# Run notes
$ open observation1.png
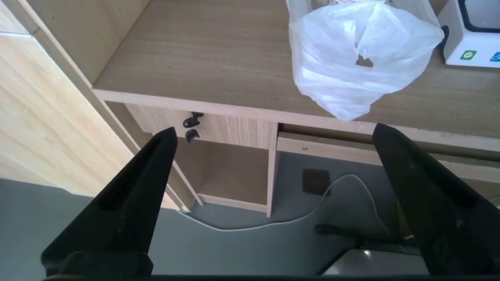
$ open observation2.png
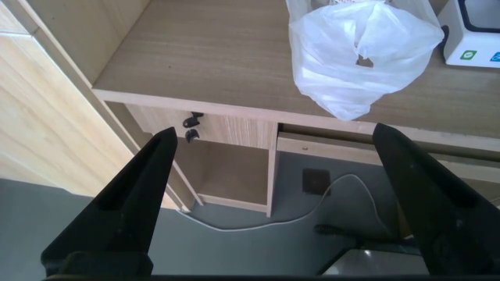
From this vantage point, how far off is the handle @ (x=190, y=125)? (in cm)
Approx. 43.4 cm
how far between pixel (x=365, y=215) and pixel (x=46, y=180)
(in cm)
Approx. 114.5 cm
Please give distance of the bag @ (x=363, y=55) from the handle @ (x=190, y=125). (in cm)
Approx. 28.7 cm
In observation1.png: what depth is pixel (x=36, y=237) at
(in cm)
Approx. 100.3 cm
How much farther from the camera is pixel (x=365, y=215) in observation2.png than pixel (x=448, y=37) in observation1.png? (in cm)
53.2 cm
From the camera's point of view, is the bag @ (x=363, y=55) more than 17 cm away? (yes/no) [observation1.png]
Yes
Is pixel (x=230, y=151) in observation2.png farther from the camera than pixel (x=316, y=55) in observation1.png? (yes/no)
Yes
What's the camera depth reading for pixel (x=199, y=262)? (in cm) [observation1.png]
Approx. 88.9 cm
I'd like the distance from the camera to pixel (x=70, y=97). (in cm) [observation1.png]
Approx. 42.4 cm
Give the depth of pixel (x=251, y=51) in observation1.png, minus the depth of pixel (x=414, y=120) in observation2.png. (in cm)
8.0 cm
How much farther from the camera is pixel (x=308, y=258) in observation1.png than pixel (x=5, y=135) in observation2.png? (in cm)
29.4 cm
